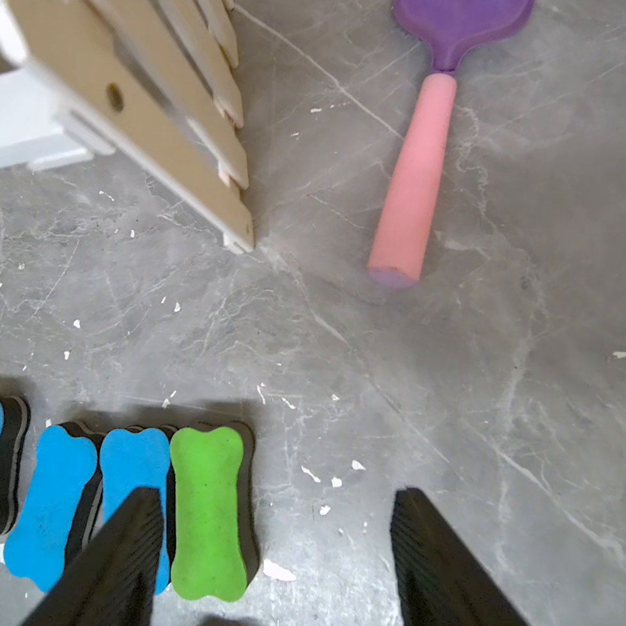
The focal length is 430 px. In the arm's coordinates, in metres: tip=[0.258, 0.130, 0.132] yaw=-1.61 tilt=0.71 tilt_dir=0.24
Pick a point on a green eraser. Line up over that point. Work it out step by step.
Green eraser: pixel (215, 562)
Where the gripper would land: (329, 431)
Gap right in the picture ≈ -0.052 m
Gap up in the picture ≈ -0.052 m
Picture right, in the arm's axes = (cos(yaw), sin(yaw)) = (cos(-1.61), sin(-1.61)) = (-0.039, -0.999)
Picture up, in the arm's axes = (-sin(yaw), cos(yaw)) = (0.999, -0.039)
Move = gap right × picture right + gap up × picture up = -0.052 × (-0.039, -0.999) + (-0.052) × (0.999, -0.039) = (-0.050, 0.054) m
New position = tip + move = (0.258, 0.130) + (-0.050, 0.054) = (0.208, 0.184) m
Distance to move = √((-0.050)² + 0.054²) = 0.074 m
Lined up before the move (within 0.02 m)? 0.074 ≥ 0.02, so no
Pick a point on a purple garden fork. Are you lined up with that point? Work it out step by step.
Purple garden fork: pixel (458, 18)
Where the gripper would land: (329, 431)
Gap right in the picture ≈ 0.074 m
Gap up in the picture ≈ 0.201 m
Picture right, in the arm's axes = (cos(yaw), sin(yaw)) = (cos(-1.61), sin(-1.61)) = (-0.039, -0.999)
Picture up, in the arm's axes = (-sin(yaw), cos(yaw)) = (0.999, -0.039)
Move = gap right × picture right + gap up × picture up = 0.074 × (-0.039, -0.999) + 0.201 × (0.999, -0.039) = (0.198, -0.082) m
New position = tip + move = (0.258, 0.130) + (0.198, -0.082) = (0.456, 0.048) m
Distance to move = √(0.198² + (-0.082)²) = 0.214 m
Lined up (within 0.02 m)? 0.214 ≥ 0.02, so no
